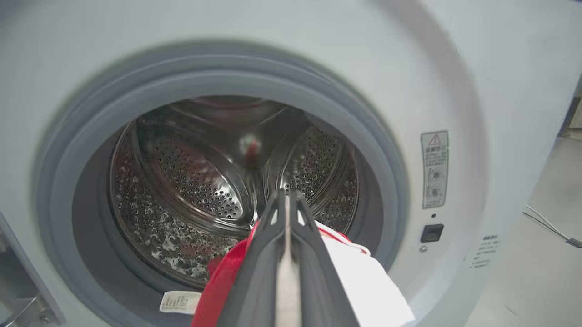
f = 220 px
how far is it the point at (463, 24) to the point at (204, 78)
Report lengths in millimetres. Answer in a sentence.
It's about 159 millimetres.

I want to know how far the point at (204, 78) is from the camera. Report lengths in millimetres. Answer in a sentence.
The depth is 127 millimetres.

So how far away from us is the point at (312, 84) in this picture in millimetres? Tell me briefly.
Depth: 134 millimetres.

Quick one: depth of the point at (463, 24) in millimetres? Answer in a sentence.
It's about 129 millimetres away.

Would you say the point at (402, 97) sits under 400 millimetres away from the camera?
yes

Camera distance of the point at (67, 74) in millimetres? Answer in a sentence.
I'd estimate 115 millimetres.

